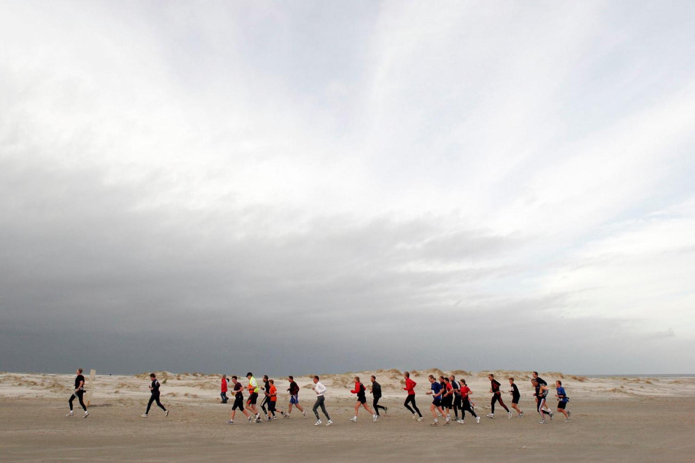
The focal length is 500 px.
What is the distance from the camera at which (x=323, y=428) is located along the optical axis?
19.2m

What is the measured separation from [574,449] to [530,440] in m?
2.05

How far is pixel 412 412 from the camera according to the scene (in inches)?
837

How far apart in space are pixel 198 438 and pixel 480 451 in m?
8.56

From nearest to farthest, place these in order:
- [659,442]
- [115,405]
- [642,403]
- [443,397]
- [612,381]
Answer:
[659,442] → [443,397] → [115,405] → [642,403] → [612,381]

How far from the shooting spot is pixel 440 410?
20172 millimetres

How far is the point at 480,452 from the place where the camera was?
13477mm

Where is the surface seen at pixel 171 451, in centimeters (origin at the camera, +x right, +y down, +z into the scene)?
(-462, 578, 1320)

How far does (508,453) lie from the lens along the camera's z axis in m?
13.1

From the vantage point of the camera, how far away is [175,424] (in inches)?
770

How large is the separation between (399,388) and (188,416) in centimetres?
2161

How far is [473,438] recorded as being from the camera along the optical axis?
53.1ft

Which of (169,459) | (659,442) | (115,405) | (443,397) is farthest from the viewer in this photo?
(115,405)

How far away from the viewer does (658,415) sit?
2389 centimetres

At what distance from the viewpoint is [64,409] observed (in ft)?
79.8

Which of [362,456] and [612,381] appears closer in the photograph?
[362,456]

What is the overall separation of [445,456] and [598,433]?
7627mm

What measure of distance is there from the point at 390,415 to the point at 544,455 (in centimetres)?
1149

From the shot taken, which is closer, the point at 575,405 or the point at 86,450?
the point at 86,450

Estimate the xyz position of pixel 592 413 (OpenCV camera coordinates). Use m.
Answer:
(12.06, 8.97, 24.72)

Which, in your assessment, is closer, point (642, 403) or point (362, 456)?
point (362, 456)

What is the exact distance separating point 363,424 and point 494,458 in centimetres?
891

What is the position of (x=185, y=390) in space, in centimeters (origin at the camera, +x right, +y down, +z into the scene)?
(-1147, 1123, 3550)
